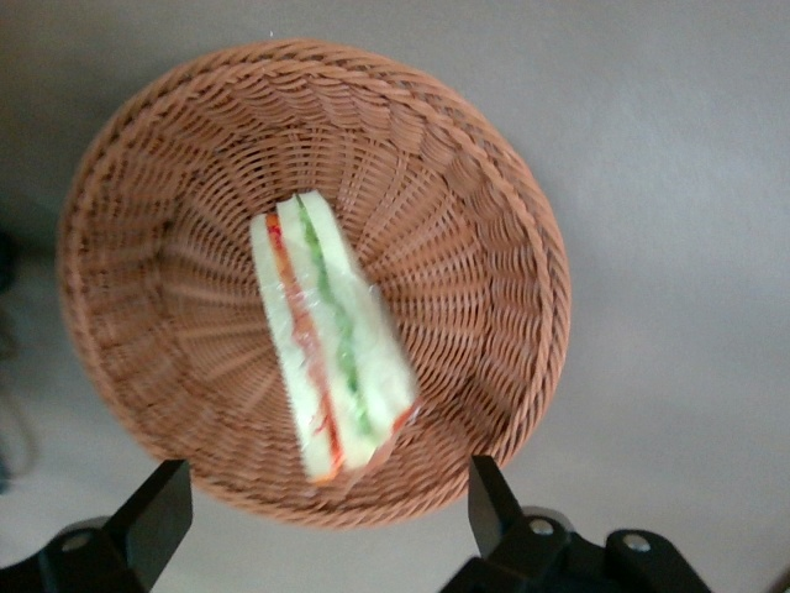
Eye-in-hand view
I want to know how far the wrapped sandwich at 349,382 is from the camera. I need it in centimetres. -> ~22.2 cm.
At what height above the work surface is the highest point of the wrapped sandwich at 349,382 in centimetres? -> ~12.2 cm.
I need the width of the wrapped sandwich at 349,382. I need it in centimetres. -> ~6.0 cm.
